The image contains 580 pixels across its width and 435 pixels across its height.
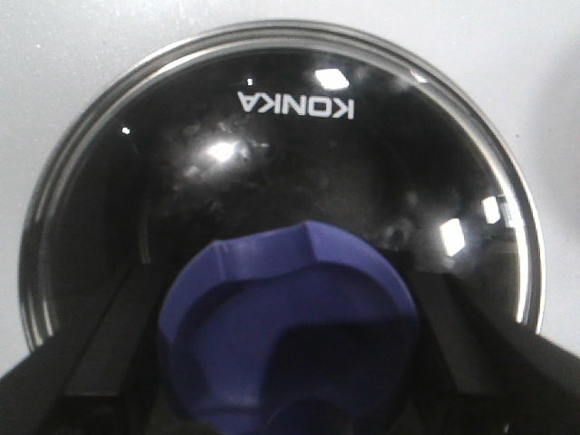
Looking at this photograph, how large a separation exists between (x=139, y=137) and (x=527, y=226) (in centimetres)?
13.0

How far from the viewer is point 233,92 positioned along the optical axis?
14.2 cm

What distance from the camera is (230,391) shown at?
0.092 metres

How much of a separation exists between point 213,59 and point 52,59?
132 mm

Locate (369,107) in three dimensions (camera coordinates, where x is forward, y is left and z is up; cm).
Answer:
(14.6, -2.6, 2.9)

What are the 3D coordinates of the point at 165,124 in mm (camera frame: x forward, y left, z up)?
(145, 41, 24)

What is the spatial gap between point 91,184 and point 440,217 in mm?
117

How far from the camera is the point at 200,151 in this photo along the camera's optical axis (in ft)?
0.490

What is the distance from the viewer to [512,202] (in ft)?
0.473

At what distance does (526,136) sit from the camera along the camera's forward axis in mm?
235

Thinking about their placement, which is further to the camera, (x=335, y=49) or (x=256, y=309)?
(x=335, y=49)

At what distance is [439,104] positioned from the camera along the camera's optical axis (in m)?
0.140

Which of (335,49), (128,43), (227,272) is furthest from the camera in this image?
(128,43)

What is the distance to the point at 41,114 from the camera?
0.230 meters

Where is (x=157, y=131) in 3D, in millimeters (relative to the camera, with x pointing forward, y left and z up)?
(145, 44, 21)

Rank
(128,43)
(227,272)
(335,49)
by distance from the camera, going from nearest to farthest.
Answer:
(227,272), (335,49), (128,43)

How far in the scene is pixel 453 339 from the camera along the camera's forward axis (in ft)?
0.281

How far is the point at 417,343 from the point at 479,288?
0.067 meters

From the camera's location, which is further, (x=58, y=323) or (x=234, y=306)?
(x=58, y=323)

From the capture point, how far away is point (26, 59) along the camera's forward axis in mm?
227

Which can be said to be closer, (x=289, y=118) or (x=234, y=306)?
(x=234, y=306)

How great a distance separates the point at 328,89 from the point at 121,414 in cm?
10.7

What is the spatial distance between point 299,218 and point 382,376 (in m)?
0.071
